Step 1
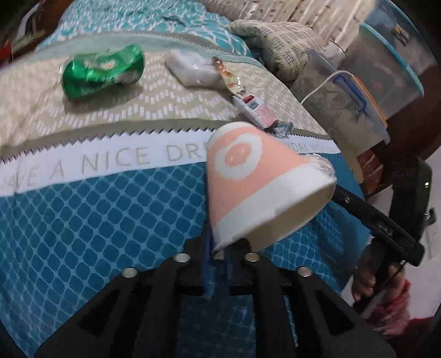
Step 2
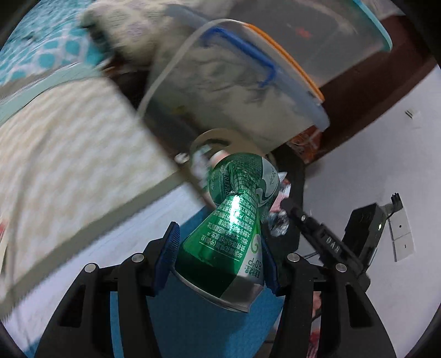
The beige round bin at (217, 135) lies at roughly 36.2 centimetres from the camera.
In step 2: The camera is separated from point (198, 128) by 42.5 centimetres.
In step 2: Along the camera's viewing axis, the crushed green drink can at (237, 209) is 10.1 centimetres out.
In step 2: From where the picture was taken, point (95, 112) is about 20.3 centimetres away.
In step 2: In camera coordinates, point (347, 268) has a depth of 5.8 centimetres.
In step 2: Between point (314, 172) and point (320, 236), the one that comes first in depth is point (320, 236).
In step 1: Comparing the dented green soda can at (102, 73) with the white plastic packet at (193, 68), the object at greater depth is the white plastic packet.
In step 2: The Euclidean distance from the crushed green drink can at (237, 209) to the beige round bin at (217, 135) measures 29.0 centimetres.
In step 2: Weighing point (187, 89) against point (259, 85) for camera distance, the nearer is point (259, 85).
